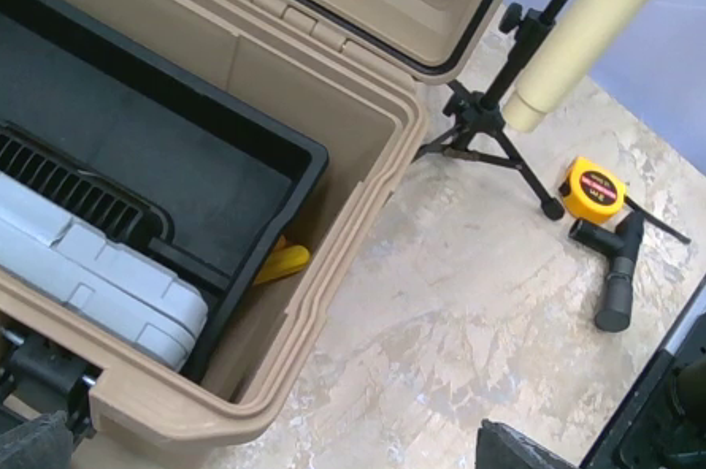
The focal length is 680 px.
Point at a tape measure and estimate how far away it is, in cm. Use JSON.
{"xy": [592, 192], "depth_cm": 62.8}
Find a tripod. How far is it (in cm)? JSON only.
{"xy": [475, 105], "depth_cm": 57.1}
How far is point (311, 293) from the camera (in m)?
0.316
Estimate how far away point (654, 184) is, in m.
0.689
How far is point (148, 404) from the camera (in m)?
0.274
